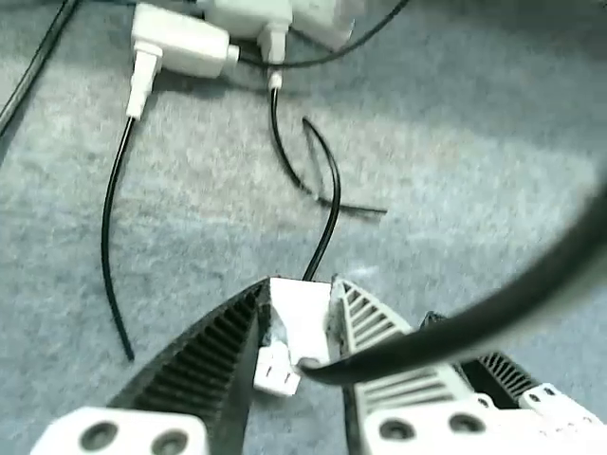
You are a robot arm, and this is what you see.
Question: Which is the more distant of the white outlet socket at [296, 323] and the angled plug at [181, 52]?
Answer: angled plug

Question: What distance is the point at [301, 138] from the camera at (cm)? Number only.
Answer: 28.3

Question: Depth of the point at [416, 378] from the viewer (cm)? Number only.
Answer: 8.7

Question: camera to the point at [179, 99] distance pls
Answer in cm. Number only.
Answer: 25.0

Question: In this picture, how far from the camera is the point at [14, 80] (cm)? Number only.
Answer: 21.3

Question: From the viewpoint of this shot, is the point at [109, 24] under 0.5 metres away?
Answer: Yes.

